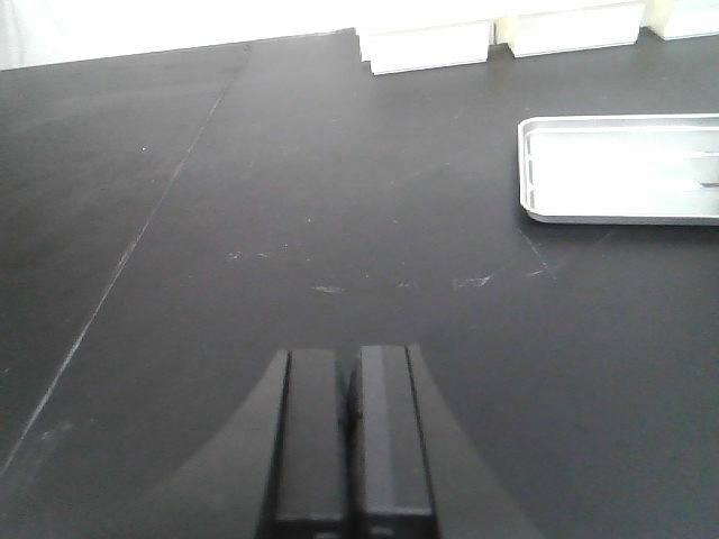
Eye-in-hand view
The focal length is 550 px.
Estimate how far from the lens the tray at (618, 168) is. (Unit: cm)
~40.1 centimetres
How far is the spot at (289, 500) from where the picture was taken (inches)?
~3.0 inches
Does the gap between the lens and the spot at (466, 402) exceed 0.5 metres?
nope
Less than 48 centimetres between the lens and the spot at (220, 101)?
nope
